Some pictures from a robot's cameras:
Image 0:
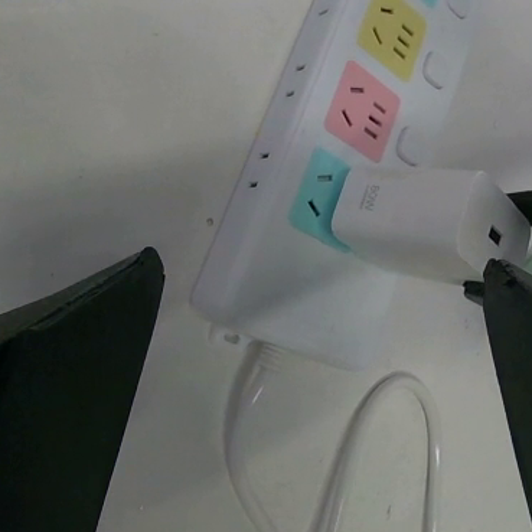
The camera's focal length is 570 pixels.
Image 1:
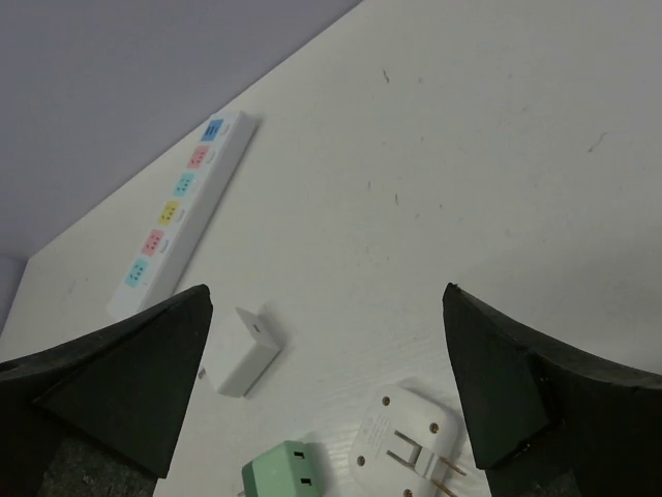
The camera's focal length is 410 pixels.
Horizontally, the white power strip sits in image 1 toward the left.
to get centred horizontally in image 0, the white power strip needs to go left.
